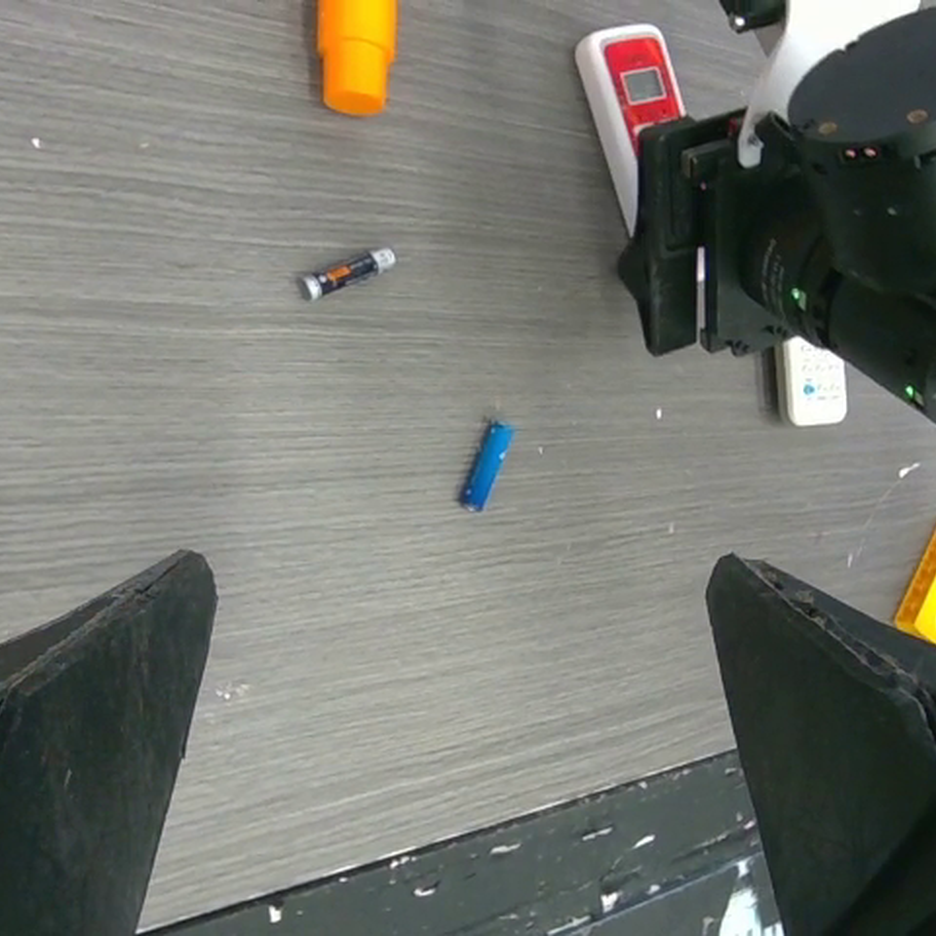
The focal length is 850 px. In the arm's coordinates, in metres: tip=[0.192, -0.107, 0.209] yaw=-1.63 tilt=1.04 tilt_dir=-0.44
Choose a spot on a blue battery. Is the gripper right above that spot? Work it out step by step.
Blue battery: pixel (500, 433)
Going straight down, the gripper lands at: (195, 542)
Offset right in the image ≈ 0.132 m
Offset up in the image ≈ 0.048 m
Image right, in the arm's axes = (cos(yaw), sin(yaw)) = (cos(-1.63), sin(-1.63)) = (-0.059, -0.998)
Image up, in the arm's axes = (-sin(yaw), cos(yaw)) = (0.998, -0.059)
Move = offset right × image right + offset up × image up = 0.132 × (-0.059, -0.998) + 0.048 × (0.998, -0.059) = (0.040, -0.135) m
Target = tip + move = (0.192, -0.107) + (0.040, -0.135) = (0.232, -0.242) m
Distance to move = √(0.040² + (-0.135)²) = 0.141 m
Lined up (within 0.02 m)? 0.141 ≥ 0.02, so no
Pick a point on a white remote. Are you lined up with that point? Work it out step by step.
White remote: pixel (810, 369)
Going straight down, the gripper lands at: (195, 542)
Offset right in the image ≈ 0.337 m
Offset up in the image ≈ 0.094 m
Image right, in the arm's axes = (cos(yaw), sin(yaw)) = (cos(-1.63), sin(-1.63)) = (-0.059, -0.998)
Image up, in the arm's axes = (-sin(yaw), cos(yaw)) = (0.998, -0.059)
Move = offset right × image right + offset up × image up = 0.337 × (-0.059, -0.998) + 0.094 × (0.998, -0.059) = (0.074, -0.342) m
Target = tip + move = (0.192, -0.107) + (0.074, -0.342) = (0.266, -0.449) m
Distance to move = √(0.074² + (-0.342)²) = 0.350 m
Lined up (within 0.02 m)? 0.350 ≥ 0.02, so no
